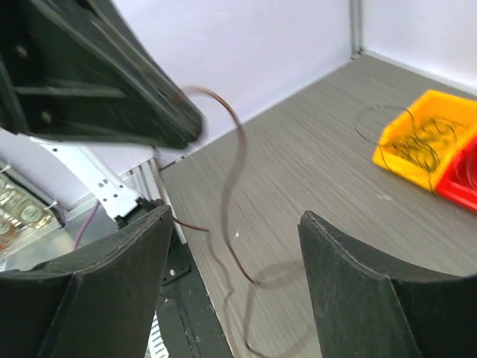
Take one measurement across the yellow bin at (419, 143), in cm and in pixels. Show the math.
True size: about 18.7 cm
Edge pixels: (398, 174), (457, 96)
Apparent size = sqrt((457 - 398)^2 + (174 - 96)^2) = 98 px
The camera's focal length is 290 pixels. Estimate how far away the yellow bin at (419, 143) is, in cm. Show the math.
Depth = focal length * true size / apparent size = 290 * 18.7 / 98 = 55.3 cm
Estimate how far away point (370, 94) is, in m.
0.731
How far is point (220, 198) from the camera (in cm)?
66.8
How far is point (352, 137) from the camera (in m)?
0.656
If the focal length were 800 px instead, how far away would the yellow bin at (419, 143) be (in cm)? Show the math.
Depth = focal length * true size / apparent size = 800 * 18.7 / 98 = 152.7 cm
